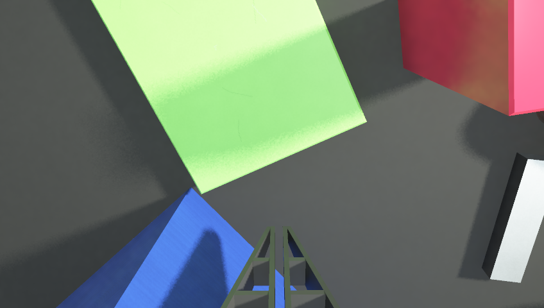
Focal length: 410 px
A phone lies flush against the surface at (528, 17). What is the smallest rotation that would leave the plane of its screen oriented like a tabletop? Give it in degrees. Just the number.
0
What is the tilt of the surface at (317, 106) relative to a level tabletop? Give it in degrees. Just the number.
0
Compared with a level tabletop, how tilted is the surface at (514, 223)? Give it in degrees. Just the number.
0
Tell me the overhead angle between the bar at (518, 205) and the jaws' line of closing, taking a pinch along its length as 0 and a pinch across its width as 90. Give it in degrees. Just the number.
83
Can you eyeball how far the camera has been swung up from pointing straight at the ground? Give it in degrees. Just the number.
18
